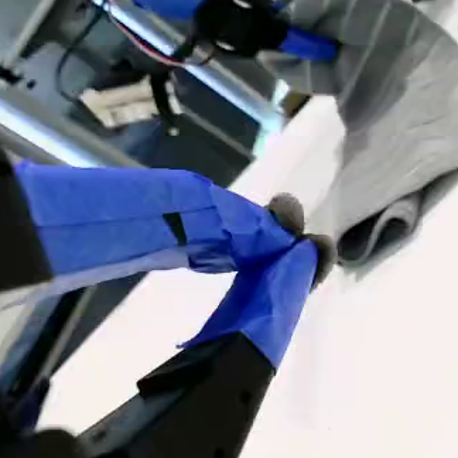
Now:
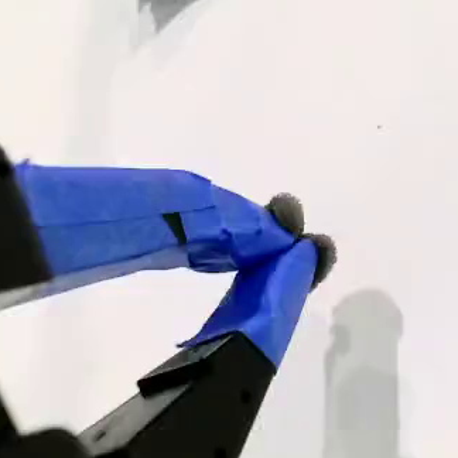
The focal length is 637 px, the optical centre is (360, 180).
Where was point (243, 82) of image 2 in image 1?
[446, 341]
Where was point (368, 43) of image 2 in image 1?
out of view
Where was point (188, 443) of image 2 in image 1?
on the gripper
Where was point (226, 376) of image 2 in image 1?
on the gripper
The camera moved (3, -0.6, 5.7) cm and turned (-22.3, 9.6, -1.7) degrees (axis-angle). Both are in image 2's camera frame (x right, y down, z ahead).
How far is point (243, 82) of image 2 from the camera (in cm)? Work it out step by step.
In image 1: (446, 341)
Lens distortion: small
With the camera's turn undone = (446, 341) rotated by (22.3, -9.6, 1.7) degrees = (336, 89)
Disparity in x = 336 - 243 = 93 px
Pixels from centre = 336 - 360 = -24 px
Depth = (focal length * move right - pixels from centre * move ahead) / disparity = (637 * 3 - (-24) * 5.7) / 93 = (1911 - (-136.8)) / 93 = 2047.8 / 93 = 22.0 cm
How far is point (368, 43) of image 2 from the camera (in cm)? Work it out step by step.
In image 1: out of view, so can't triangulate
Estimated depth ~ 18.9 cm
